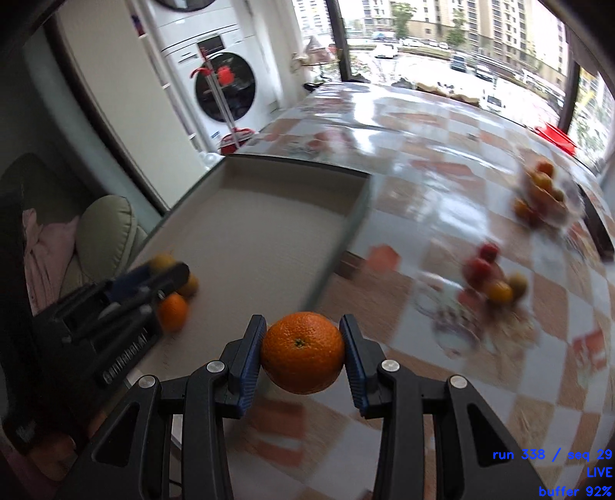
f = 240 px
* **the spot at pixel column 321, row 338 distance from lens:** 9 centimetres
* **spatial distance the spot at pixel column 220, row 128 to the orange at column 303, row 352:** 150 centimetres
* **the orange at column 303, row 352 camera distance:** 9 centimetres
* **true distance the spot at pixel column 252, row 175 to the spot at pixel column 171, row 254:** 15 centimetres
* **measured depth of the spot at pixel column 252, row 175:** 30 centimetres
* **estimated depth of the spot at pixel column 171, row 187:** 86 centimetres
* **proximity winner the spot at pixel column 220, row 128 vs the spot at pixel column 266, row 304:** the spot at pixel column 266, row 304
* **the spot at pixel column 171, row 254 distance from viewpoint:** 26 centimetres
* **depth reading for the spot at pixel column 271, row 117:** 157 centimetres
